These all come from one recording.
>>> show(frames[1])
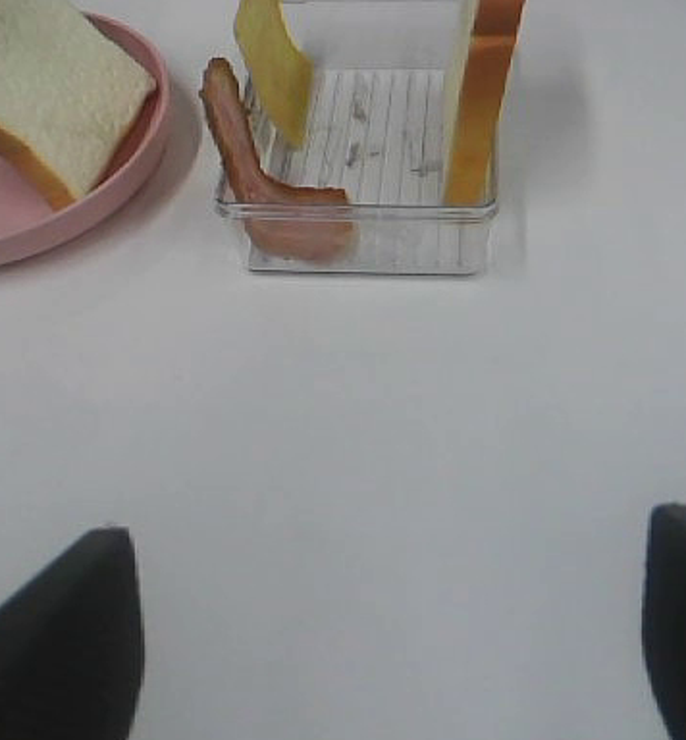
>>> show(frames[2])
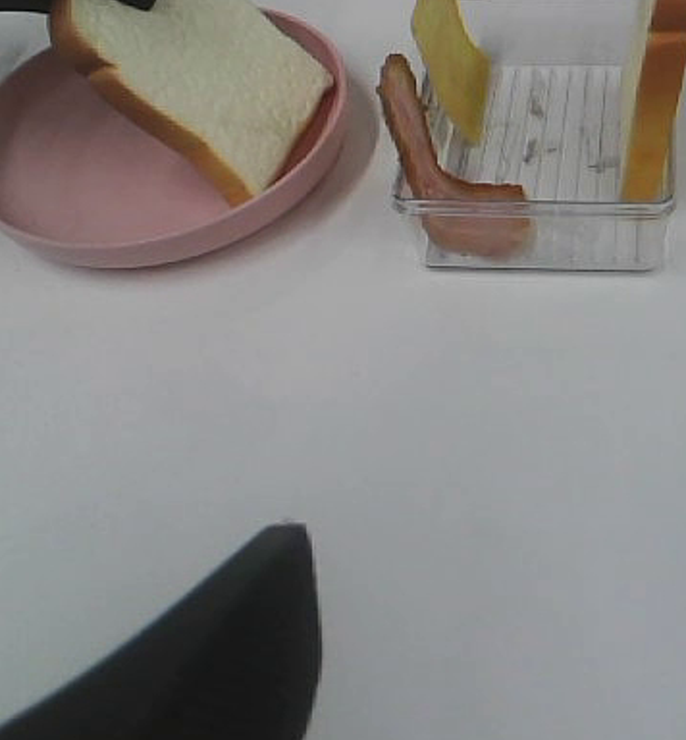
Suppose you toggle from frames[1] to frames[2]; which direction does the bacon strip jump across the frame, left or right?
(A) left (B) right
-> (B)
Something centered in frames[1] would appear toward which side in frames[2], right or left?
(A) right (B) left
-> (A)
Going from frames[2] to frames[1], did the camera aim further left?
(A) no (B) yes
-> (A)
